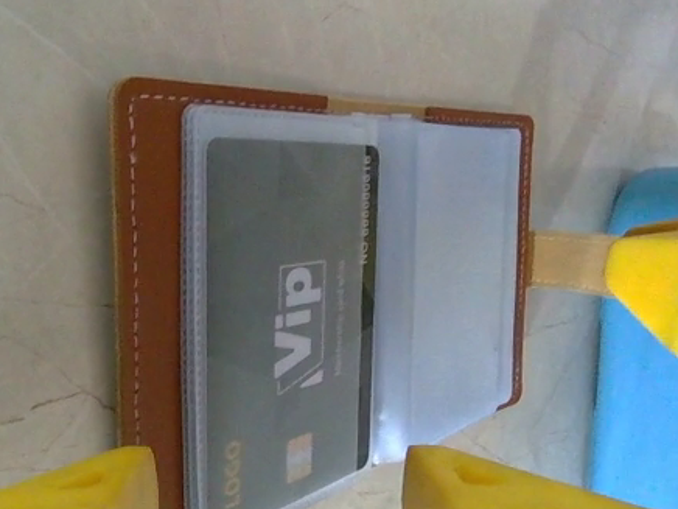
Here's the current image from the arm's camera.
The physical length of the grey VIP credit card comes to roughly 3.3 inches.
A string stretched from the brown leather wallet @ (146, 106) to the blue tray @ (672, 431) would measure 10.2 inches.
